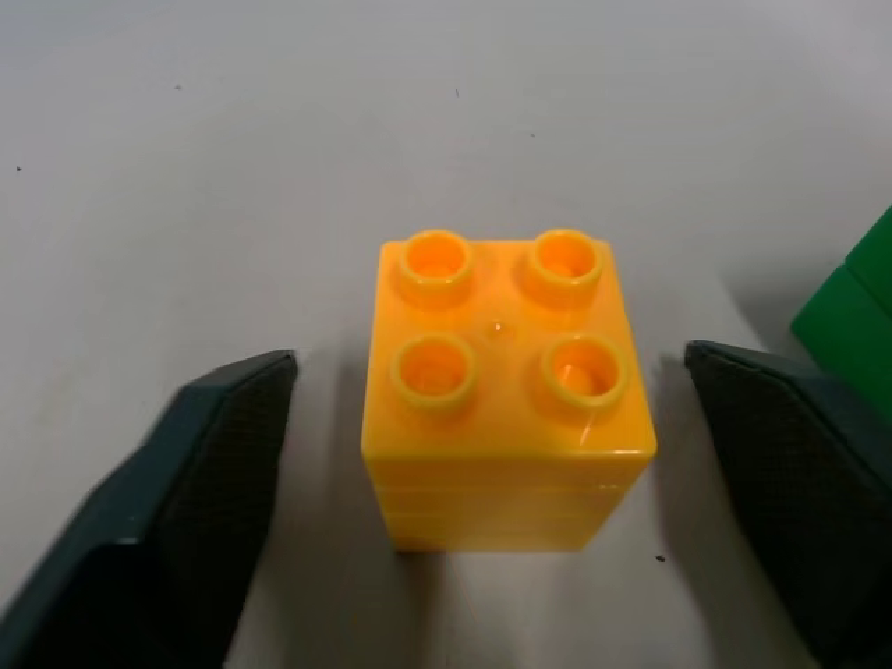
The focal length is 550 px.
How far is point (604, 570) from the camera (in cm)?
8.0
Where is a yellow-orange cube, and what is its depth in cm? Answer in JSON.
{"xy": [502, 404], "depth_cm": 6.5}
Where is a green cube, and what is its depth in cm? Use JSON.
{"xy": [850, 298], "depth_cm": 9.1}
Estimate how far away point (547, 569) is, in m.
0.080
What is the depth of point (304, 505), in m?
0.086
